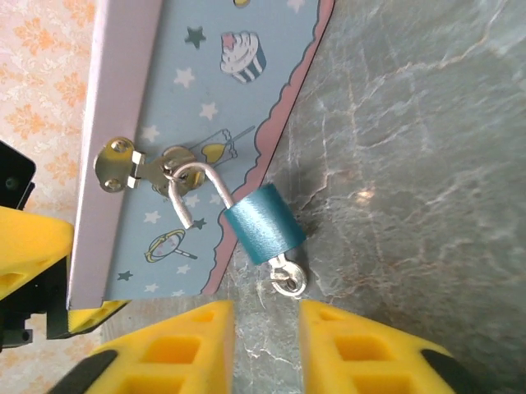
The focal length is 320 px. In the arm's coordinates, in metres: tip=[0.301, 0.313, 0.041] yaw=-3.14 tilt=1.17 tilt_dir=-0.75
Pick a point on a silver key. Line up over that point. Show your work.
Silver key: pixel (288, 277)
Where the gripper would land: (333, 309)
Gap right in the image ≈ -0.021 m
Gap up in the image ≈ 0.010 m
Image right, in the arm's axes = (cos(yaw), sin(yaw)) = (cos(-3.14), sin(-3.14)) = (-1.000, -0.002)
Image up, in the arm's axes = (-sin(yaw), cos(yaw)) = (0.002, -1.000)
Move = gap right × image right + gap up × image up = -0.021 × (-1.000, -0.002) + 0.010 × (0.002, -1.000) = (0.021, -0.010) m
Goal = tip + move = (0.301, 0.313) + (0.021, -0.010) = (0.322, 0.303) m
Length of the move = √(0.021² + (-0.010)²) = 0.023 m
Lined up already (within 0.02 m)? 0.023 ≥ 0.02, so no
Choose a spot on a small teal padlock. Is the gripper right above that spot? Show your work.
Small teal padlock: pixel (263, 223)
Where the gripper would land: (333, 309)
Gap right in the image ≈ -0.007 m
Gap up in the image ≈ 0.028 m
Image right, in the arm's axes = (cos(yaw), sin(yaw)) = (cos(-3.14), sin(-3.14)) = (-1.000, -0.002)
Image up, in the arm's axes = (-sin(yaw), cos(yaw)) = (0.002, -1.000)
Move = gap right × image right + gap up × image up = -0.007 × (-1.000, -0.002) + 0.028 × (0.002, -1.000) = (0.007, -0.028) m
Goal = tip + move = (0.301, 0.313) + (0.007, -0.028) = (0.308, 0.285) m
Length of the move = √(0.007² + (-0.028)²) = 0.029 m
Lined up (within 0.02 m)? 0.029 ≥ 0.02, so no
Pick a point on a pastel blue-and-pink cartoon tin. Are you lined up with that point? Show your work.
Pastel blue-and-pink cartoon tin: pixel (205, 89)
Where the gripper would land: (333, 309)
Gap right in the image ≈ -0.016 m
Gap up in the image ≈ 0.077 m
Image right, in the arm's axes = (cos(yaw), sin(yaw)) = (cos(-3.14), sin(-3.14)) = (-1.000, -0.002)
Image up, in the arm's axes = (-sin(yaw), cos(yaw)) = (0.002, -1.000)
Move = gap right × image right + gap up × image up = -0.016 × (-1.000, -0.002) + 0.077 × (0.002, -1.000) = (0.016, -0.077) m
Goal = tip + move = (0.301, 0.313) + (0.016, -0.077) = (0.317, 0.236) m
Length of the move = √(0.016² + (-0.077)²) = 0.079 m
Lined up (within 0.02 m)? 0.079 ≥ 0.02, so no
